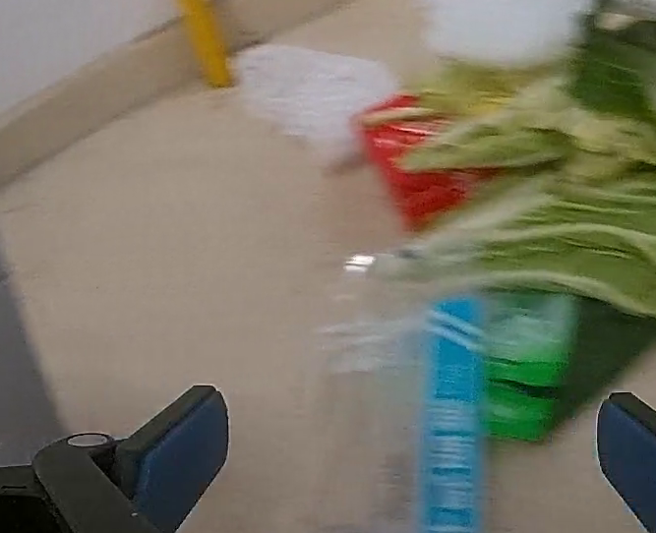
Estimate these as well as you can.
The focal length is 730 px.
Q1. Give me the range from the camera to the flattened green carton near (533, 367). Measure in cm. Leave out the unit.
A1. 25.9

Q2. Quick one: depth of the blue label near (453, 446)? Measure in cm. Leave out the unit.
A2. 23.5

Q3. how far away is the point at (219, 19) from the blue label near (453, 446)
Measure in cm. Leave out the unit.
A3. 38.8

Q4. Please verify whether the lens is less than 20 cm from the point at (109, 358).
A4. No.

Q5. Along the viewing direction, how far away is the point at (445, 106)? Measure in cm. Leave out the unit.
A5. 32.4

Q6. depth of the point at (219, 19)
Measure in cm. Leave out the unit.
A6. 51.4

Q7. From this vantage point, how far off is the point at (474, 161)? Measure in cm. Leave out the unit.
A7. 30.5

